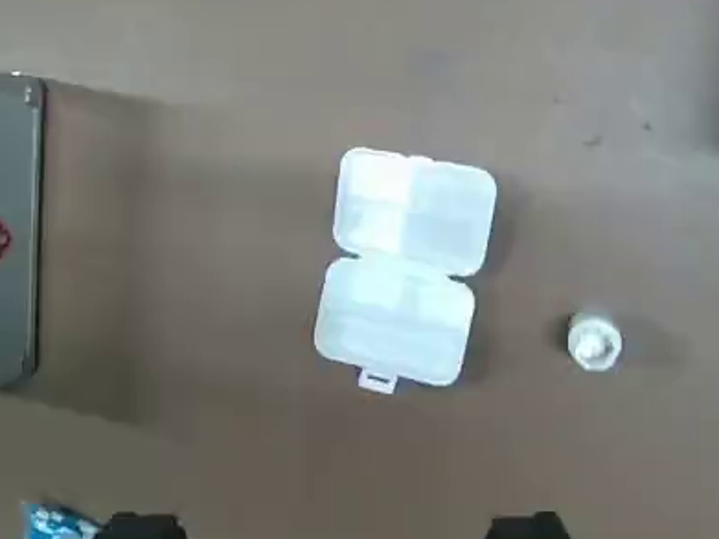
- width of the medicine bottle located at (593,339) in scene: 0.035 meters
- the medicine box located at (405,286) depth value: 0.508 meters
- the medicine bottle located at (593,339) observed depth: 0.454 meters
